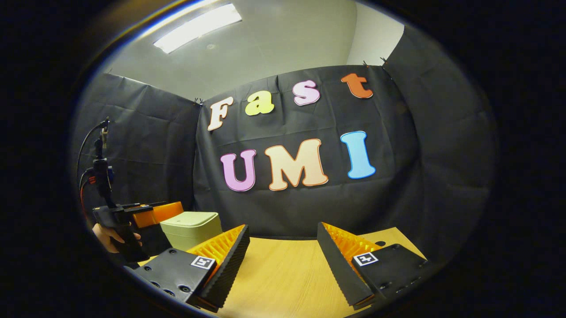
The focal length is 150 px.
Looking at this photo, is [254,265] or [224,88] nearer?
[254,265]

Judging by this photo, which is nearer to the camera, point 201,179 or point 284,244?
point 284,244

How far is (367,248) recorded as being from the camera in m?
0.081

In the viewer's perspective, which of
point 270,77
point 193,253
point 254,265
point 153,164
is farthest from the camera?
point 270,77

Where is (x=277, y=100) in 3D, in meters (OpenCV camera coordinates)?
(-0.004, -0.599, 0.952)

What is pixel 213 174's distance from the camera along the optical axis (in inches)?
42.16

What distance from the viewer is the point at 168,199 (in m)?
0.879

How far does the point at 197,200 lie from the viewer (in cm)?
112.6

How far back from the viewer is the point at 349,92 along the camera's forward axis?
0.773 meters

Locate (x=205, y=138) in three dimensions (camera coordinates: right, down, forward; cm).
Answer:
(-64.9, -34.6, 115.8)

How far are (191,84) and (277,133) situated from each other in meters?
1.882

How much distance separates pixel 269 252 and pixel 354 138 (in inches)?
33.09

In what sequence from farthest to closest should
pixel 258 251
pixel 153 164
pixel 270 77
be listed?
pixel 270 77 > pixel 153 164 > pixel 258 251

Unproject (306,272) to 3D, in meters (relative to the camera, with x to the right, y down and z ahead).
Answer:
(0.106, 0.434, 0.424)

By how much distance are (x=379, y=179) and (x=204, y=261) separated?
84.8cm

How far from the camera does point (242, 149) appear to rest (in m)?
0.998

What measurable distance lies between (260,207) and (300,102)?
845 millimetres

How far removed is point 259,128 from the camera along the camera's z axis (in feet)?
3.192

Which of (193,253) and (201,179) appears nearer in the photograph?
(193,253)

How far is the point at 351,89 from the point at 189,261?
1165mm

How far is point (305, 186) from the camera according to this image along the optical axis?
0.813 metres

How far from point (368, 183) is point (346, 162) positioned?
0.184 metres

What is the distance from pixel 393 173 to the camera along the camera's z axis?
2.075ft
